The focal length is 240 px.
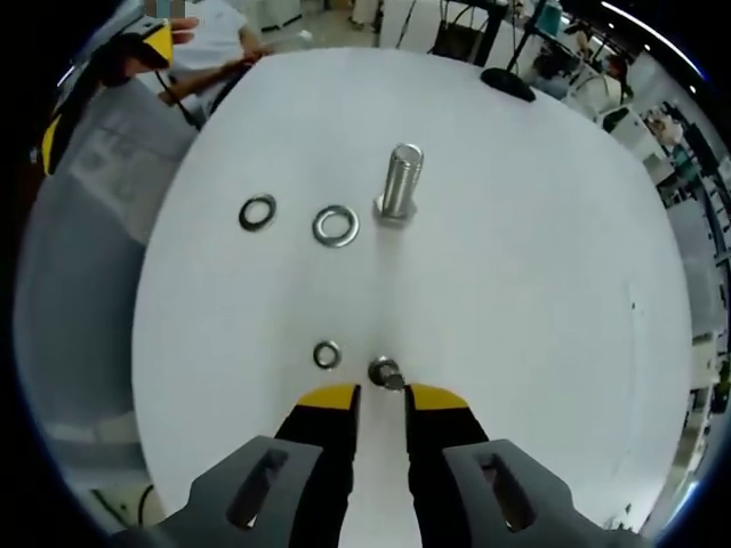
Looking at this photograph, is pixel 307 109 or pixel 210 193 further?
pixel 307 109

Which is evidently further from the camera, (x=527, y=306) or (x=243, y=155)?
(x=243, y=155)

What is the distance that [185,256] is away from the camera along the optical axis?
16.7 cm

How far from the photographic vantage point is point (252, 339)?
153 millimetres

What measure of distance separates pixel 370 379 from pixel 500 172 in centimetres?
23.3

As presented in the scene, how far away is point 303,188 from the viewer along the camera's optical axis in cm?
18.9

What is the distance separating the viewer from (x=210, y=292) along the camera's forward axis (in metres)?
0.160

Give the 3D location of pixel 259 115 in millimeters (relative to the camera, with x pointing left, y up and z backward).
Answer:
(137, 198, -220)

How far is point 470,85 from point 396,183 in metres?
0.317

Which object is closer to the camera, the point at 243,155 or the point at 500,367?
the point at 500,367

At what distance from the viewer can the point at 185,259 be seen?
16.6cm

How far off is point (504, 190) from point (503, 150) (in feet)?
0.224

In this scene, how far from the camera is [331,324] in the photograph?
160mm

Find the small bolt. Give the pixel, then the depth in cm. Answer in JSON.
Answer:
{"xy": [385, 370], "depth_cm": 15.2}

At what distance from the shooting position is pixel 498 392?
15.2 cm

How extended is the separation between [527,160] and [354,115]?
0.211m

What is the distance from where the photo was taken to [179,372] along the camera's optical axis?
0.139m

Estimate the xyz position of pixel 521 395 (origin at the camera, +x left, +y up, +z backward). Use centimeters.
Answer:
(-11.9, -9.3, -15.2)

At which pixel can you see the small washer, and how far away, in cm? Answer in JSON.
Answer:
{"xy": [328, 355], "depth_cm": 15.4}
